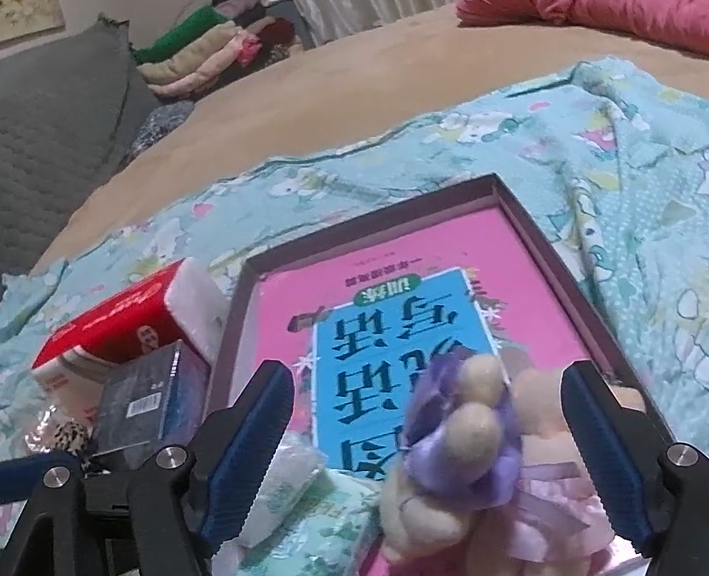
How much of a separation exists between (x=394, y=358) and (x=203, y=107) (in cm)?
150.5

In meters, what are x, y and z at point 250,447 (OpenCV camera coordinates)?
(-0.024, 0.035, 0.092)

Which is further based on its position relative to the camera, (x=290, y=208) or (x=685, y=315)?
(x=290, y=208)

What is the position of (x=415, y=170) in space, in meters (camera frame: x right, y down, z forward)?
(0.064, -0.128, 0.463)

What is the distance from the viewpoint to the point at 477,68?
2.200 feet

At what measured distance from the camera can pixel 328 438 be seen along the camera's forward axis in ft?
0.79

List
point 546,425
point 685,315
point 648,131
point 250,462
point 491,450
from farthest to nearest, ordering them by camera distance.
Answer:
1. point 648,131
2. point 685,315
3. point 546,425
4. point 491,450
5. point 250,462

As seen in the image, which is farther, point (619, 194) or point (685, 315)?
point (619, 194)

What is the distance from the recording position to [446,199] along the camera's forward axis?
0.34 m

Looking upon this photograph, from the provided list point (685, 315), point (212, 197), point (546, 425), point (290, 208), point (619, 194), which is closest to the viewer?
point (546, 425)

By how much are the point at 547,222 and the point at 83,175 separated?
1341mm

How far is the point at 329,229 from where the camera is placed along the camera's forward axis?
1.191 feet

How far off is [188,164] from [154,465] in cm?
88.7

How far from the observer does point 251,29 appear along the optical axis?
200.2 cm

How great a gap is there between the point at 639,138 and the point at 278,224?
38.4cm

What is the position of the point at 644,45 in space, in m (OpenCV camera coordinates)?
(0.463, -0.398, 0.525)

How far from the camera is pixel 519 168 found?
0.39 metres

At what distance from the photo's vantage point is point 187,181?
76.3cm

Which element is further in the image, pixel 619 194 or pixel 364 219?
pixel 364 219

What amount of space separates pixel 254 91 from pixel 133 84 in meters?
0.75

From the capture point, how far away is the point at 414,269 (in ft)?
1.06

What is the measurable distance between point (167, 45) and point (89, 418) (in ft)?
6.27

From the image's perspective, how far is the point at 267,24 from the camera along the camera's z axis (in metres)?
2.10
